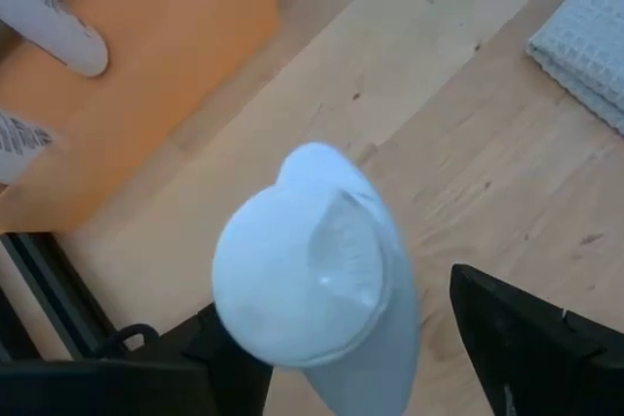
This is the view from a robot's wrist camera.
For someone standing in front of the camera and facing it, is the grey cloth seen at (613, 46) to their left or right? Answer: left
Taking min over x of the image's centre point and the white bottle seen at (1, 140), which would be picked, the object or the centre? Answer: the object
